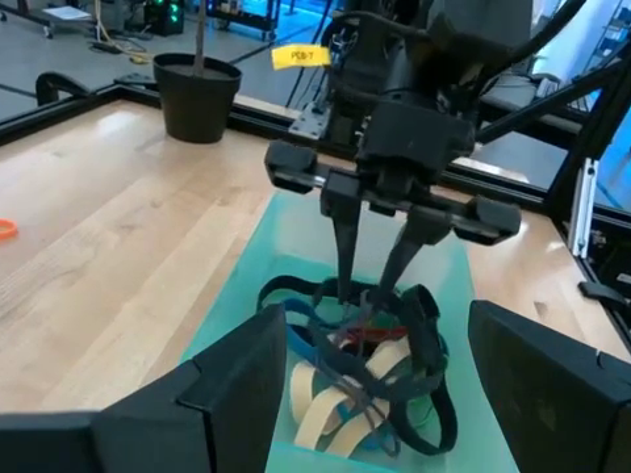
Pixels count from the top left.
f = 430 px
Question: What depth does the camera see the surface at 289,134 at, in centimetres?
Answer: Close to 67.7 cm.

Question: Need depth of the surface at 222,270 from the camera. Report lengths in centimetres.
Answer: 39.8 cm, roughly.

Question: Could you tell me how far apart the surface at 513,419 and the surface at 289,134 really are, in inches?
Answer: Approximately 24.8 in.

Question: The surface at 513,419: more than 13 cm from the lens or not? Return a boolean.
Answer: false

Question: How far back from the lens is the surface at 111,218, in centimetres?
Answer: It's 43.0 cm away.

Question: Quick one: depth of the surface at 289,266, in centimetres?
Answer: I'd say 42.4 cm.

